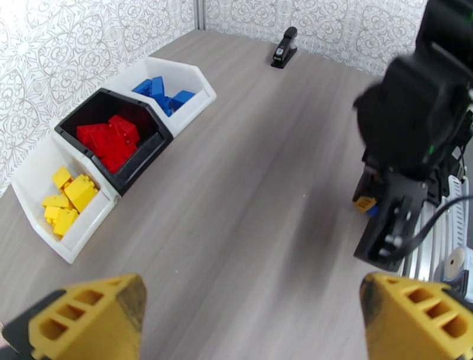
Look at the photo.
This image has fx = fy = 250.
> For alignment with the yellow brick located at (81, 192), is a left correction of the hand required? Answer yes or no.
yes
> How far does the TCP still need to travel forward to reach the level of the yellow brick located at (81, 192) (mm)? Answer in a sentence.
To be level with the yellow brick located at (81, 192), the gripper must still advance 170 mm.
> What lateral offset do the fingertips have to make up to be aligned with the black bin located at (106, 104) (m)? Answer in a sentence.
Laterally, the black bin located at (106, 104) lies away from the gripper tips by 0.258 m to the left.
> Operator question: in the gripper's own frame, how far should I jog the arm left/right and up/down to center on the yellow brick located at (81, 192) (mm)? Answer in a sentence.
Move the gripper 226 mm to the left and 63 mm down.
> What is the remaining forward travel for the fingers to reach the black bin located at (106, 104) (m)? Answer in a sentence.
Measured along the approach axis, the fingertips are short of the black bin located at (106, 104) by 0.331 m.
